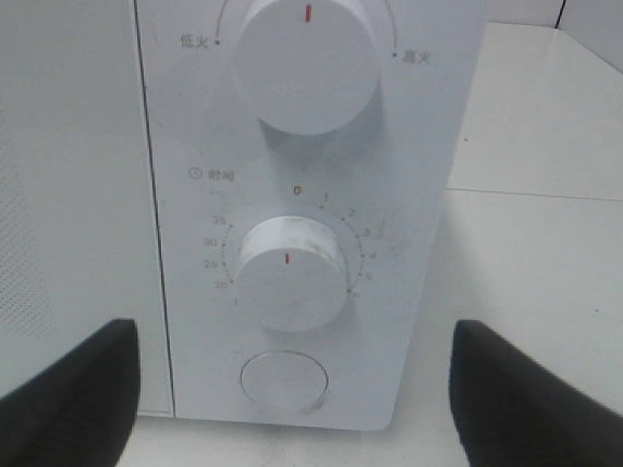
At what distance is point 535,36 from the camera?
3.056 ft

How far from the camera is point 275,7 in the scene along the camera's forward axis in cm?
12.6

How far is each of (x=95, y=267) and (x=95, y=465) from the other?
0.109m

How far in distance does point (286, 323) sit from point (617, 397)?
8.25 inches

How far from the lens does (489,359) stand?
105mm

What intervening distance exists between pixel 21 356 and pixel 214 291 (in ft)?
0.293

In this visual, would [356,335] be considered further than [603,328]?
No

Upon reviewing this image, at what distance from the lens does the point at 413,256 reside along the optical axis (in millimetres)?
188

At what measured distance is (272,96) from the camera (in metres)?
0.139

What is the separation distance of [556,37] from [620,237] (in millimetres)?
644

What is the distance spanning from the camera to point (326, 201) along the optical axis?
0.175 meters

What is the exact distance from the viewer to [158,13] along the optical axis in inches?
5.66

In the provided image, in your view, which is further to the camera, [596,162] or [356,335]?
[596,162]

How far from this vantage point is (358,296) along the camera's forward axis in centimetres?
19.8

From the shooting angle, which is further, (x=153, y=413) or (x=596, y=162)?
(x=596, y=162)

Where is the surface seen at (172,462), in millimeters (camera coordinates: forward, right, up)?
(241, -61, -100)

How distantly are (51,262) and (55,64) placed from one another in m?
0.074

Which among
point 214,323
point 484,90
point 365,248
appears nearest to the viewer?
point 365,248

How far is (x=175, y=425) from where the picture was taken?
0.256 m

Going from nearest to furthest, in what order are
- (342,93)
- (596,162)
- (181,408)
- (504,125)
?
1. (342,93)
2. (181,408)
3. (596,162)
4. (504,125)

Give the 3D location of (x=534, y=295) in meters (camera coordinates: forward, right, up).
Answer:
(0.360, 0.144, -0.040)

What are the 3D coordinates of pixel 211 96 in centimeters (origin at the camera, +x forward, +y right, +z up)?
(15.6, -2.9, 4.0)

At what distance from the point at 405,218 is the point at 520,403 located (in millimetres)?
91
